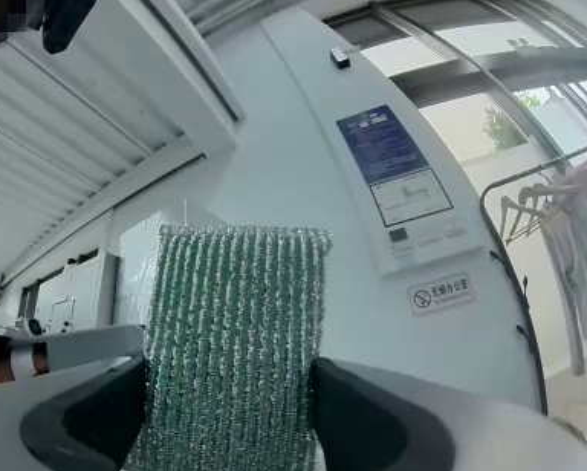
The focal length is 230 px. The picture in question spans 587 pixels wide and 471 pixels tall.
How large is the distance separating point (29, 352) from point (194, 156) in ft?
5.365

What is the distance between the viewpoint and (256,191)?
1.249 meters

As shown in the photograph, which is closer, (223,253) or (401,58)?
(223,253)

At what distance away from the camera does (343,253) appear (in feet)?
3.293

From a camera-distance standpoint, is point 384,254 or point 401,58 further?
point 401,58

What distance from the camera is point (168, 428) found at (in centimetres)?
6.3

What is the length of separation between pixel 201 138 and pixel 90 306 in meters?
1.158

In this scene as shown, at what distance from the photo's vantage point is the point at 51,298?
79.0cm

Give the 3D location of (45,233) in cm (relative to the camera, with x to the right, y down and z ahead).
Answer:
(-293.7, -6.2, 174.8)

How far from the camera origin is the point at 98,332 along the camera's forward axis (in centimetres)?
10.5

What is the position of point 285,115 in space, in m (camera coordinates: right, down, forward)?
(-0.026, -0.780, 1.436)

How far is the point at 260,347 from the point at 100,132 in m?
1.984

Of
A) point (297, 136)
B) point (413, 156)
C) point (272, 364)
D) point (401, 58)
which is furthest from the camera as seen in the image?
point (401, 58)

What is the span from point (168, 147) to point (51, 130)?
94.4cm

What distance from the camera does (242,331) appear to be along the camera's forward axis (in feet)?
0.284

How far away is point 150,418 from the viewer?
6.2 cm

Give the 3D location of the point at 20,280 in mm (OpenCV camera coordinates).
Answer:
(-4368, 736, 2042)

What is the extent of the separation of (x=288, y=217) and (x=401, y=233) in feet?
1.652

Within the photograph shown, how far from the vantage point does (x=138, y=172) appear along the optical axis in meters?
1.529

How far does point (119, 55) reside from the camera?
29.41 inches

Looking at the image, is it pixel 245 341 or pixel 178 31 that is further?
pixel 178 31

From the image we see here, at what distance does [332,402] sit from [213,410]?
0.044 meters

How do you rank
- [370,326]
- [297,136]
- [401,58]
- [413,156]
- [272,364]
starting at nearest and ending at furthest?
[272,364] < [370,326] < [413,156] < [297,136] < [401,58]
